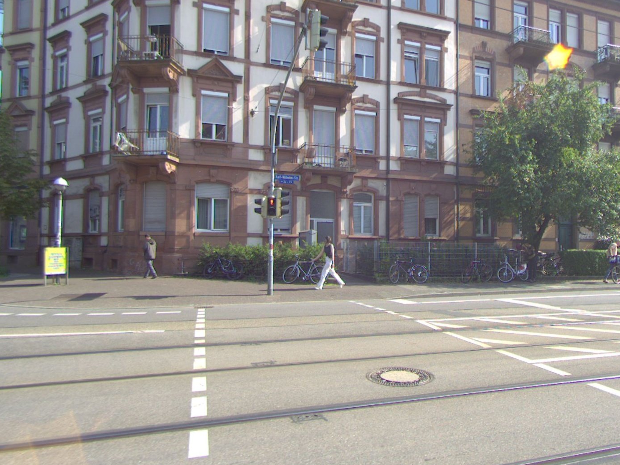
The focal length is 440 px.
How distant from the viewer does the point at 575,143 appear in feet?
59.7

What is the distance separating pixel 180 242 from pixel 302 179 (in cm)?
586

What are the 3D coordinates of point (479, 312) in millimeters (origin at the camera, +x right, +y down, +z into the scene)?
(3466, 1582, 8802)

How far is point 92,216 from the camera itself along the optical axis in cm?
2330

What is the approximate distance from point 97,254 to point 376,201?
13.4 metres

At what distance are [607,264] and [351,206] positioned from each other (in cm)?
1107

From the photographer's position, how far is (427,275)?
16728 mm

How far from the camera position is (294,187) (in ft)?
66.0

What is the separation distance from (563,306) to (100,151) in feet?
67.4

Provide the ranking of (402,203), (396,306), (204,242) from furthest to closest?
1. (402,203)
2. (204,242)
3. (396,306)

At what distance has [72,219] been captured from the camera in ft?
76.1

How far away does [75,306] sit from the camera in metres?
10.4

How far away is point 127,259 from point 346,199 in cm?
974

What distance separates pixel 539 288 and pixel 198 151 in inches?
554

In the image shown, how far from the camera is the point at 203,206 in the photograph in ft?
64.6

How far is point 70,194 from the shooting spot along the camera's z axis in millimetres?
23369

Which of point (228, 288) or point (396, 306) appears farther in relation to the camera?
point (228, 288)

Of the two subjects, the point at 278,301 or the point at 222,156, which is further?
the point at 222,156

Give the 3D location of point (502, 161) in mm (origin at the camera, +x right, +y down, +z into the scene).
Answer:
(7744, -2741, 17112)

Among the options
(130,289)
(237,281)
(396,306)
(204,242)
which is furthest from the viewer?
(204,242)

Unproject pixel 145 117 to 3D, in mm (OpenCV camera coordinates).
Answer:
(-6963, -4698, 19439)

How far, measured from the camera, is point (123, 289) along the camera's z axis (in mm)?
13429
